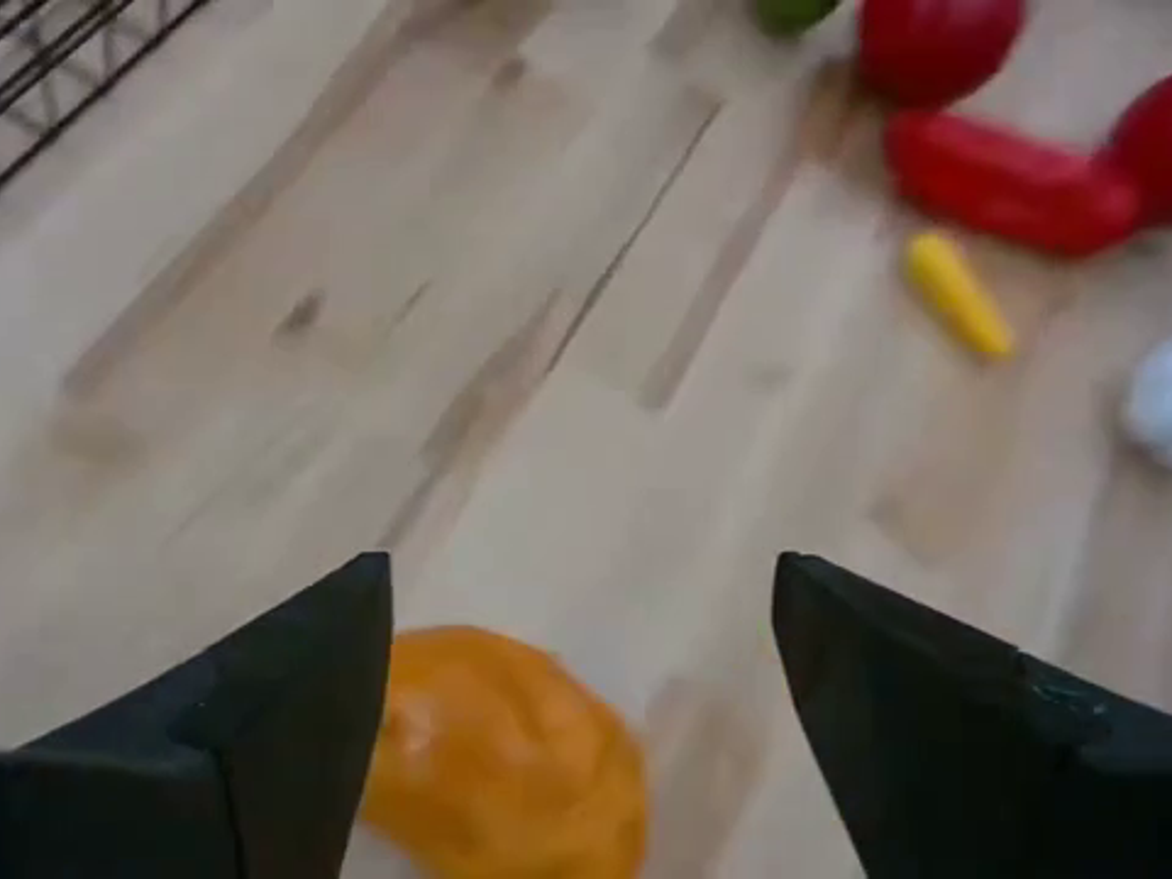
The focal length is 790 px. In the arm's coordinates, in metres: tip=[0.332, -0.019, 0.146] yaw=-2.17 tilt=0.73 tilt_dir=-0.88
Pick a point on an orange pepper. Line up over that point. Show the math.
Orange pepper: at (496, 750)
Going straight down, the gripper lands at: (455, 657)
Gap right in the picture ≈ 0.009 m
Gap up in the picture ≈ -0.023 m
Picture right, in the arm's axes = (cos(yaw), sin(yaw)) = (cos(-2.17), sin(-2.17)) = (-0.564, -0.826)
Picture up, in the arm's axes = (-sin(yaw), cos(yaw)) = (0.826, -0.564)
Move = gap right * picture right + gap up * picture up = 0.009 * (-0.564, -0.826) + (-0.023) * (0.826, -0.564) = (-0.024, 0.006) m
Goal = tip + move = (0.332, -0.019) + (-0.024, 0.006) = (0.308, -0.013) m
Distance to move = sqrt((-0.024)^2 + 0.006^2) = 0.025 m
Lined up to begin with (within 0.02 m)? 0.025 >= 0.02, so no
